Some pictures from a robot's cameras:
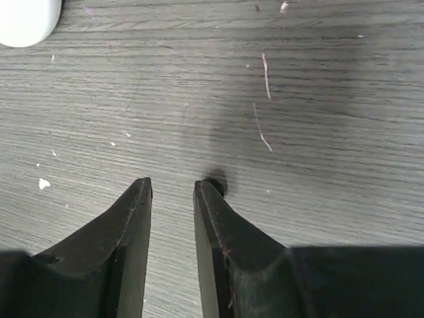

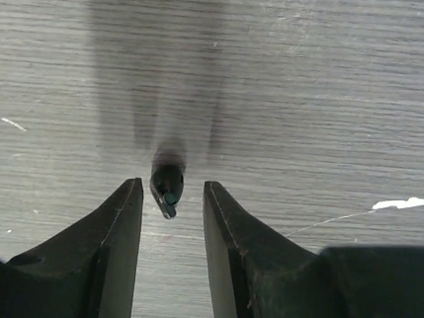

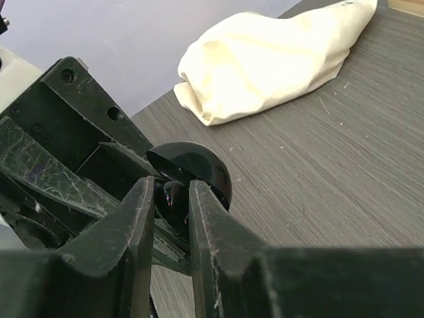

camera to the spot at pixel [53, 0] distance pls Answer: It's about 58.7 centimeters away.
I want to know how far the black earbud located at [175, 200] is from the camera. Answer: The depth is 16.5 centimeters.
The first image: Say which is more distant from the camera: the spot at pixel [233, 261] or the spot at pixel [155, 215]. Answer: Farther: the spot at pixel [155, 215]
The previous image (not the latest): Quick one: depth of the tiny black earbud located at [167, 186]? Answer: I'd estimate 15.5 centimeters.
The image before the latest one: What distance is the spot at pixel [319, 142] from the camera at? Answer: Close to 15.5 centimeters.
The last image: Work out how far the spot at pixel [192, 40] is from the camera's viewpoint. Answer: 71.5 centimeters.
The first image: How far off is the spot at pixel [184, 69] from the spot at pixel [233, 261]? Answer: Close to 10.1 centimeters.
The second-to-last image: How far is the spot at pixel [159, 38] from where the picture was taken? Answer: Somewhere near 12.4 centimeters.
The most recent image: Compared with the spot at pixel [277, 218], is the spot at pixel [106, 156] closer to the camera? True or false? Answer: True
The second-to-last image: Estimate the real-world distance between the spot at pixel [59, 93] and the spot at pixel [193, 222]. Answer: Estimated: 8.7 centimeters.
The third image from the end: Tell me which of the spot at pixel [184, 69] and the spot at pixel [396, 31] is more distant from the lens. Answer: The farther one is the spot at pixel [184, 69].
